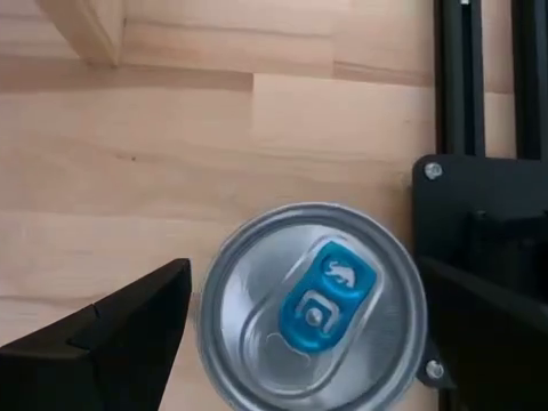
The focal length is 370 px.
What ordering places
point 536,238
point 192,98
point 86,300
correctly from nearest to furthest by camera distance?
point 536,238 < point 86,300 < point 192,98

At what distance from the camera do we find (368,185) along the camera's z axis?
0.227 metres

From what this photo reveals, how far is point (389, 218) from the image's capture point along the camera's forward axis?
225 mm

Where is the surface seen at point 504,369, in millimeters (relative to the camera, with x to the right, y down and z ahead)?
(45, 32, 72)

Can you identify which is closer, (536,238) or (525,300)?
(525,300)

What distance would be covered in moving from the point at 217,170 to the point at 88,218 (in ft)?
0.258

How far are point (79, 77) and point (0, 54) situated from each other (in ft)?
0.157

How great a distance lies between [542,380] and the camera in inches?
2.49

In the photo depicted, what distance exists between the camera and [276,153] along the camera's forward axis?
0.225 metres

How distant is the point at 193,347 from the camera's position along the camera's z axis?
206 millimetres

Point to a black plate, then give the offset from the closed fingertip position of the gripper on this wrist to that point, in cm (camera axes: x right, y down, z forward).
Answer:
(502, 228), offset (9.6, -0.9, 6.1)

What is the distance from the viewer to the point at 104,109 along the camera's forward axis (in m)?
0.220

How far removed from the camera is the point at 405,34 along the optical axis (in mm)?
243

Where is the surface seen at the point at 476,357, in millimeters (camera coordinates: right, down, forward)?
(44, 33, 80)

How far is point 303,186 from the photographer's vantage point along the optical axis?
22.4 centimetres

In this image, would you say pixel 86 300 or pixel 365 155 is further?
pixel 365 155

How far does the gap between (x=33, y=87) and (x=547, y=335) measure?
0.261 metres
